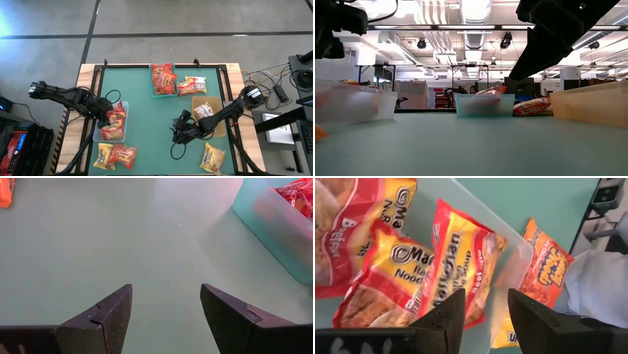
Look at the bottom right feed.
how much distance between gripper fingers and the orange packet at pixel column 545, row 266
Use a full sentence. The orange packet at pixel column 545, row 266 is located 18.8cm from the end effector's fingertips.
